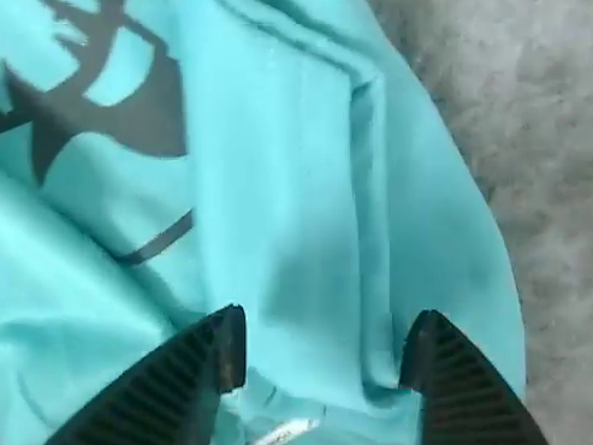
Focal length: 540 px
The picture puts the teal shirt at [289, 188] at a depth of 14 centimeters.
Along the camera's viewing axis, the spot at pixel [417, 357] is 12 centimeters out.
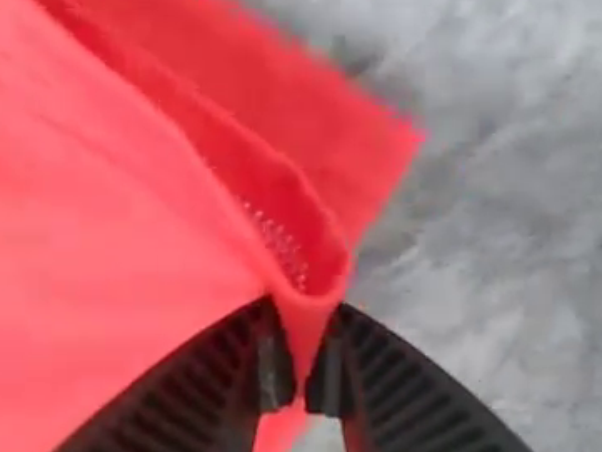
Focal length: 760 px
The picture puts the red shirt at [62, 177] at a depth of 15 centimeters.
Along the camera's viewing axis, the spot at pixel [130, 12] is 15 centimeters out.
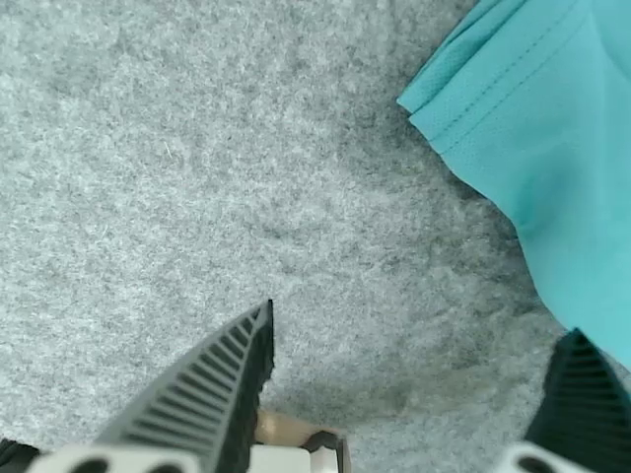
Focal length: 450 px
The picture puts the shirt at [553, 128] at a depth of 15 centimeters.
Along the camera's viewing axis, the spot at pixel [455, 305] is 20 centimeters out.
